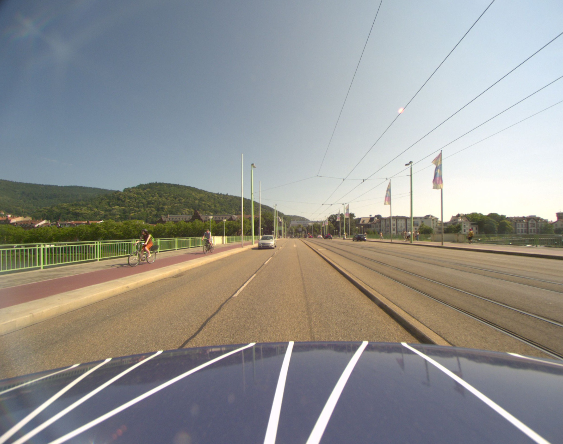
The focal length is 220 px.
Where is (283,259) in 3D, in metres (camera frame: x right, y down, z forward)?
(0.19, 2.40, 13.76)

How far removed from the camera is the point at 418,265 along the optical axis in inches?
373

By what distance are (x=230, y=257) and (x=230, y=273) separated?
6731 mm

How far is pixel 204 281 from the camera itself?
7989 mm

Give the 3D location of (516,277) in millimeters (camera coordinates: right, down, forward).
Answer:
(7854, 1843, 6842)

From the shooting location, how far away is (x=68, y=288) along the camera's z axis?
659cm

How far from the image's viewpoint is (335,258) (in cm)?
1248

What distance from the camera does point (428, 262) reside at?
10.6 m

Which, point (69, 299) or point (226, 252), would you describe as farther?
point (226, 252)

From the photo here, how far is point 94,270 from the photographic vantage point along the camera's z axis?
948cm

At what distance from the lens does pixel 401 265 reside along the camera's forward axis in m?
9.55

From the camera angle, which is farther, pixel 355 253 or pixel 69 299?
pixel 355 253

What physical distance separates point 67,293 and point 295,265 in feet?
26.6

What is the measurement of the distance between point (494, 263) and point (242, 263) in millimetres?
13421

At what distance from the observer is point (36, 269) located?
351 inches

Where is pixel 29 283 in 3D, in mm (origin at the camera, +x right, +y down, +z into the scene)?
(-7973, 1962, 7277)

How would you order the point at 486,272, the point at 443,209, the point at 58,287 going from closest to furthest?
the point at 58,287 < the point at 486,272 < the point at 443,209

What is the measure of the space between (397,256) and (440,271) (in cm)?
567

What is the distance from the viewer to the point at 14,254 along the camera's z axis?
8.30 m

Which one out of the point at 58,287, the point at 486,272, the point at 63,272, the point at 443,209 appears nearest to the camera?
the point at 58,287

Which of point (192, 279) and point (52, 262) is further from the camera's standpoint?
point (52, 262)

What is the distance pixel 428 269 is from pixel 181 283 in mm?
9649

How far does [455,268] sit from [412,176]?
76.5 feet
